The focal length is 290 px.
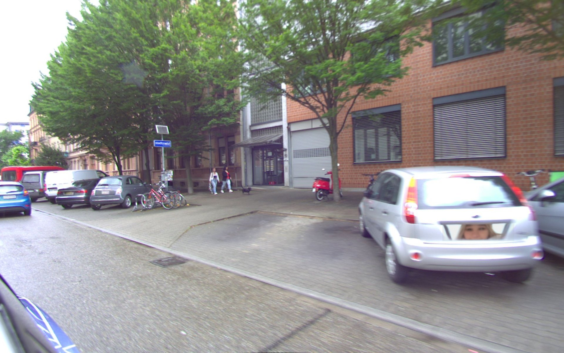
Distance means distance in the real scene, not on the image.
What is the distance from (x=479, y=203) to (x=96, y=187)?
47.1 ft

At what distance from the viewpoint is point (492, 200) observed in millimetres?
3201

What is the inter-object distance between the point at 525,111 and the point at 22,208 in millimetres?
19312

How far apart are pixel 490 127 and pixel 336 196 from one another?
20.1 feet

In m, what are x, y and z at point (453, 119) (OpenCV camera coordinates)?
(6.91, -2.13, 11.53)

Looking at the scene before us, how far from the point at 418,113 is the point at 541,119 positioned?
3885 mm

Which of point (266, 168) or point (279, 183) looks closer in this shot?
point (266, 168)

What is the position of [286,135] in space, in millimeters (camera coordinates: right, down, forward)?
(542, -2260, 17081)

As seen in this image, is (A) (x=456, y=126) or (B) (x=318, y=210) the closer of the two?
(B) (x=318, y=210)

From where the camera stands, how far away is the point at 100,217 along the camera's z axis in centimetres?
1135

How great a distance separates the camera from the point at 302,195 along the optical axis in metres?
14.0

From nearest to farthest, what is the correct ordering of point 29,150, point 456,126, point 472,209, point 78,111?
point 472,209, point 456,126, point 78,111, point 29,150

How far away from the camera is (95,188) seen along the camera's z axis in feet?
43.4

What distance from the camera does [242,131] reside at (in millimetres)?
19600

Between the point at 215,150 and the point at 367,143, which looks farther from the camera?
the point at 215,150

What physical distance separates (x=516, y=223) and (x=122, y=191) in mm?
13938

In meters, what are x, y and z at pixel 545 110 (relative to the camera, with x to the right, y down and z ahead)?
(8.85, -2.09, 9.70)

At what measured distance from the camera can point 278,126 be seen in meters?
17.9

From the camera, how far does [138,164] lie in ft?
99.5

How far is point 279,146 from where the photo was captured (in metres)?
17.9

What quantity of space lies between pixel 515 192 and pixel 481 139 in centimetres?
942

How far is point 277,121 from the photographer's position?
58.8 ft

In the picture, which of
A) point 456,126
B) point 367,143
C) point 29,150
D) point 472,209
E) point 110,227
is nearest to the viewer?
point 472,209
